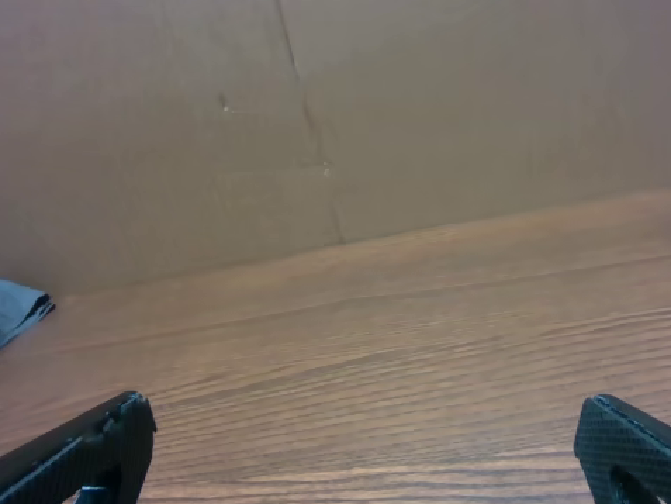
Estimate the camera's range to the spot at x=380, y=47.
0.533 meters

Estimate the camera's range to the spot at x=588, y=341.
0.353 meters

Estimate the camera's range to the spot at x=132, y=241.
0.689 meters

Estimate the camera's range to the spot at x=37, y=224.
0.696 meters

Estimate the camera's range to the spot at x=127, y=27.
0.557 meters

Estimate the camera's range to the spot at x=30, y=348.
0.617 meters

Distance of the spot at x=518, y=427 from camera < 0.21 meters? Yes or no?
no

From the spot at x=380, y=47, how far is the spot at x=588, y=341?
0.391 meters

